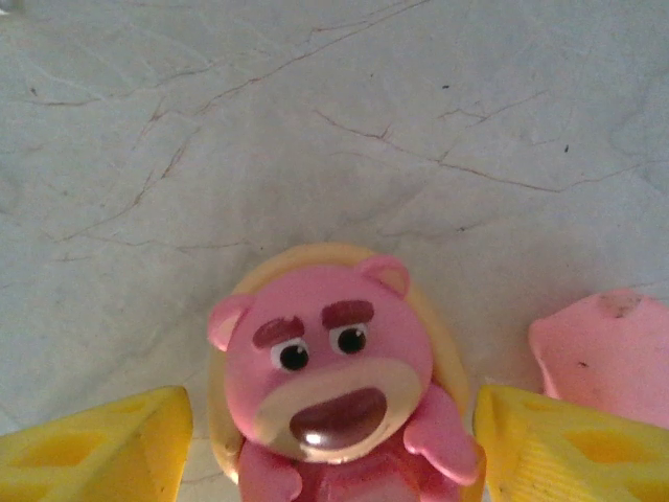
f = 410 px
the pink bear @ x=340, y=412 offset from gripper (L/R)	right 1 millimeter
the pink bear @ x=340, y=412 camera depth	61 millimeters
